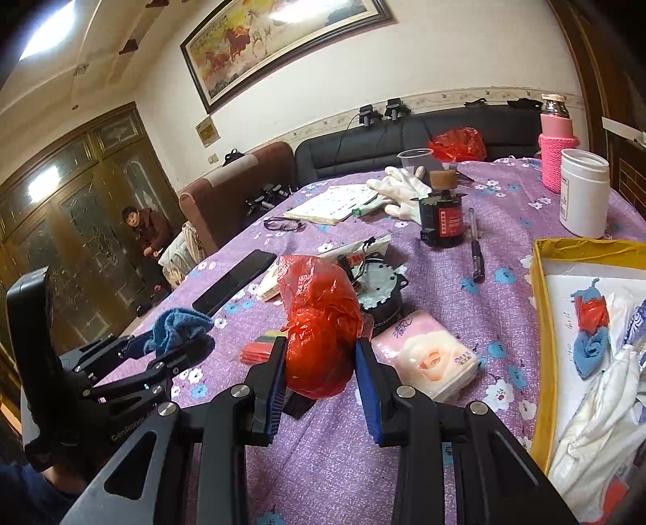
> Depth to the crumpled red plastic bag at (x=323, y=323), please.
(a) 4 inches
(b) 2 inches
(c) 1 inch
(d) 8 inches
a
> Distance between the black round motor at (x=382, y=295) and the crumpled red plastic bag at (x=323, y=323) please
(a) 11 inches
(b) 6 inches
(c) 4 inches
c
> what is distance of the spot at pixel (x=456, y=129) to the camera
(a) 214 inches
(b) 68 inches
(c) 121 inches
(d) 39 inches
d
> When you look at this picture and think about how far things are from the camera, which would you say is nearer, the pink tissue pack at (x=428, y=364) or the black round motor at (x=382, y=295)?
(a) the pink tissue pack
(b) the black round motor
a
> how far past the spot at pixel (x=193, y=224) is the spot at pixel (x=271, y=187), depth-wise
(a) 10 inches
(b) 5 inches
(c) 2 inches
a
> Find the depth of the spot at pixel (x=459, y=263).
(a) 45 inches
(b) 10 inches
(c) 95 inches
(d) 21 inches
b
